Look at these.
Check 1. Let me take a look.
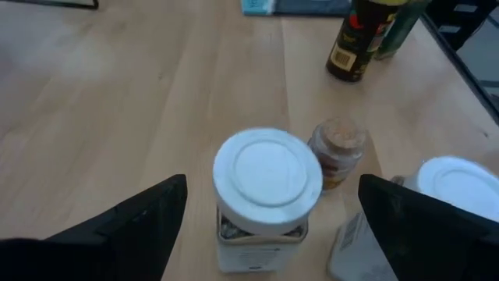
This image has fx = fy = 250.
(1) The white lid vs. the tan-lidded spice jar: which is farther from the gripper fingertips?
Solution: the tan-lidded spice jar
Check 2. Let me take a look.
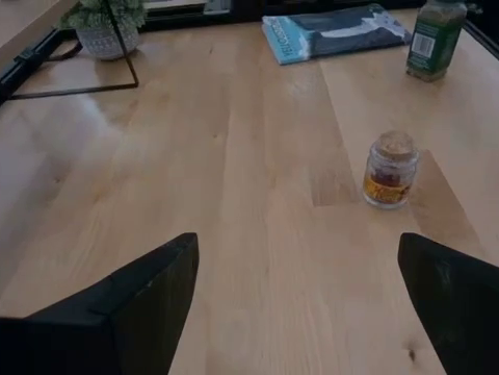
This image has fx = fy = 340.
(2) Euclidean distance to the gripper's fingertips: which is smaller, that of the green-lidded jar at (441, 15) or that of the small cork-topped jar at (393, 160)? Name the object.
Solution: the small cork-topped jar
